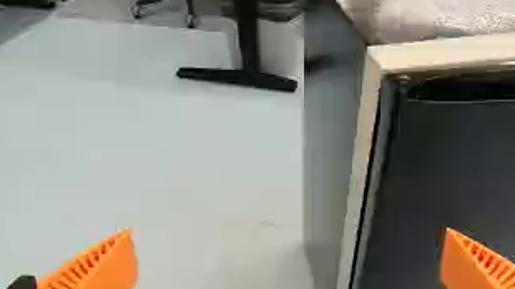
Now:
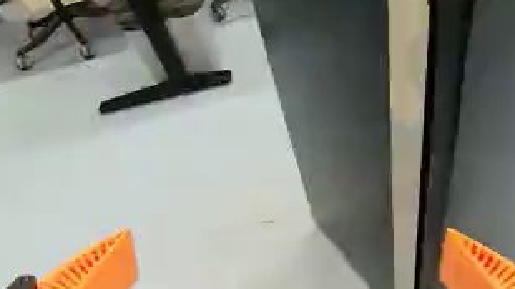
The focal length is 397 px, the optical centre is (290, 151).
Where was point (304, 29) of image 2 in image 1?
[323, 74]
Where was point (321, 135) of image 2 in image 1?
[317, 165]
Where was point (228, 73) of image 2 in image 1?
[294, 83]
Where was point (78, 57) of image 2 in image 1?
[182, 23]
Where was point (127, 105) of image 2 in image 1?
[201, 78]
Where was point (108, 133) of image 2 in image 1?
[177, 97]
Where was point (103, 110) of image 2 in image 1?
[181, 75]
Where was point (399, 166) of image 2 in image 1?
[349, 213]
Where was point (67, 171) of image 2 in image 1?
[129, 113]
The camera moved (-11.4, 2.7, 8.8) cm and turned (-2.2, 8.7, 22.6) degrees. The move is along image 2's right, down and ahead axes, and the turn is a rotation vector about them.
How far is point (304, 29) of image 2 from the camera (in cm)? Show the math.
Same point in image 1: (323, 74)
Lens distortion: small
Without the rotation = (323, 74) rotated by (2.2, -8.7, -22.6) degrees = (229, 63)
Disparity in x = 229 - 304 = -75 px
Pixels from centre = 229 - 290 = -61 px
Depth = (focal length * move right - pixels from centre * move ahead) / disparity = (397 * (-11.4) - (-61) * 8.8) / (-75) = (-4525.8 - (-536.8)) / (-75) = -3989 / (-75) = 53.2 cm
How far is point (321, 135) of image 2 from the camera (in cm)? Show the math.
Same point in image 1: (317, 165)
Lens distortion: small
Without the rotation = (317, 165) rotated by (2.2, -8.7, -22.6) degrees = (258, 150)
Disparity in x = 258 - 321 = -63 px
Pixels from centre = 258 - 290 = -32 px
Depth = (focal length * move right - pixels from centre * move ahead) / disparity = (397 * (-11.4) - (-32) * 8.8) / (-63) = (-4525.8 - (-281.6)) / (-63) = -4244.2 / (-63) = 67.4 cm
